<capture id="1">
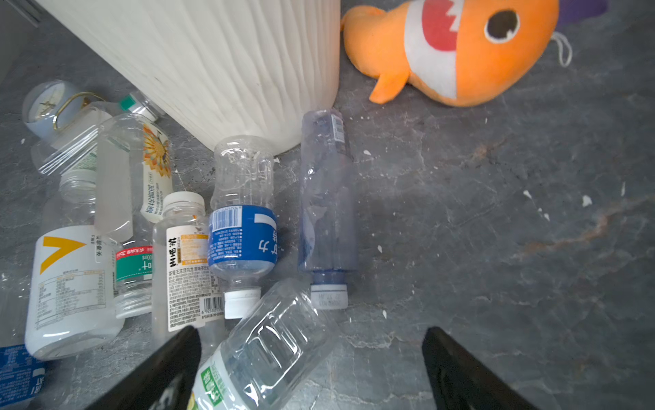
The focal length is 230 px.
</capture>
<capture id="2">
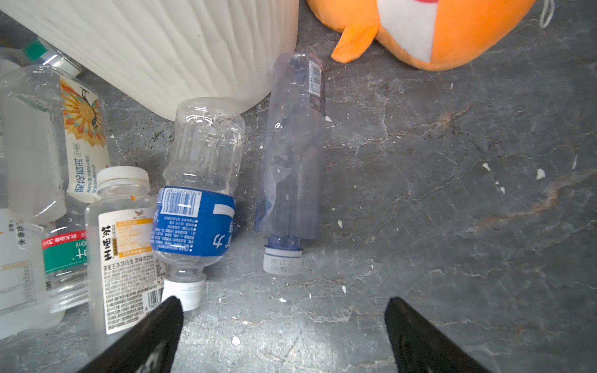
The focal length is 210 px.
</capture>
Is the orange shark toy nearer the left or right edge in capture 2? right
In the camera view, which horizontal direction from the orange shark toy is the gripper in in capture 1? left
